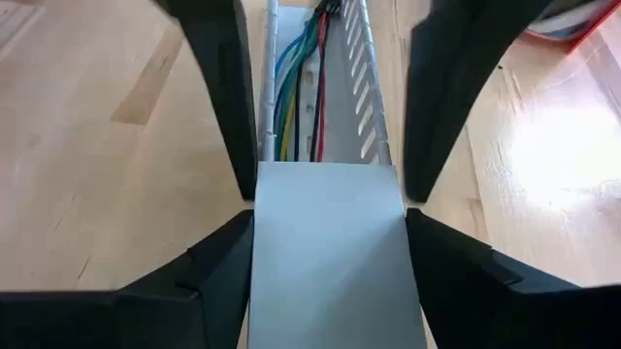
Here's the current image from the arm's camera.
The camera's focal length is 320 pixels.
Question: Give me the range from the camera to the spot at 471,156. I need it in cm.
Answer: approximately 17.3 centimetres

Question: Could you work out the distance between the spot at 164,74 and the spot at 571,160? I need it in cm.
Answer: approximately 23.6 centimetres

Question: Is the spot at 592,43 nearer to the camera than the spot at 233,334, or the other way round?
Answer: the spot at 233,334

